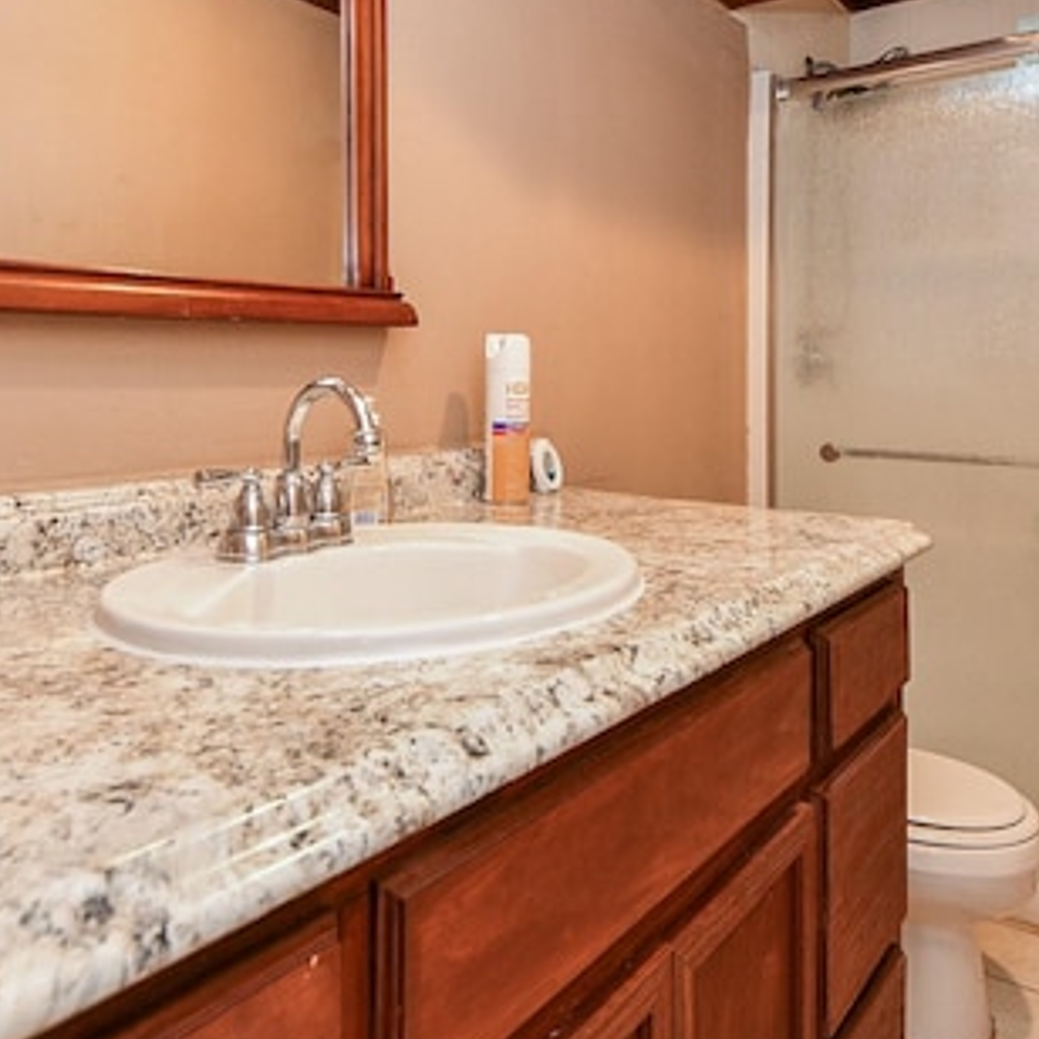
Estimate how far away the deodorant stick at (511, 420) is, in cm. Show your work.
Edge pixels: (508, 333), (507, 505)
Real size ≈ 23.4 cm
Apparent size = √((508 − 507)² + (505 − 333)²) = 172 px
Focal length ≈ 940 px
Depth = focal length × real size / apparent size = 940 × 23.4 / 172 = 127.9 cm
